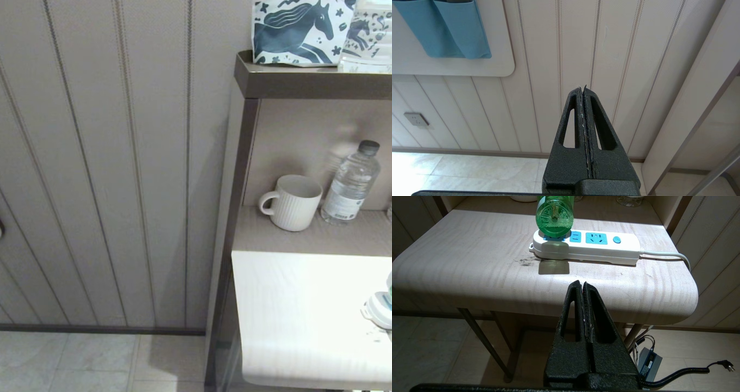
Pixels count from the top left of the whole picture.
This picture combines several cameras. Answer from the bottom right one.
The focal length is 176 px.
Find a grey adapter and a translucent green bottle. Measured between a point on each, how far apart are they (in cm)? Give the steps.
Grey adapter: at (649, 360), depth ~ 100.3 cm
Translucent green bottle: at (554, 214), depth ~ 19.4 cm
Difference in the image plane ~ 67.5 cm
Depth difference = 100.3 - 19.4 = 80.9 cm
Straight-line distance = sqrt(difference in the image plane**2 + depth difference**2) = sqrt(67.5**2 + 80.9**2) = 105.4 cm
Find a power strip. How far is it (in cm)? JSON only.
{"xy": [598, 249], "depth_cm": 27.0}
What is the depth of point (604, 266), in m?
0.287
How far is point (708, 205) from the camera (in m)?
0.530
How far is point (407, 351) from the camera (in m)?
1.073
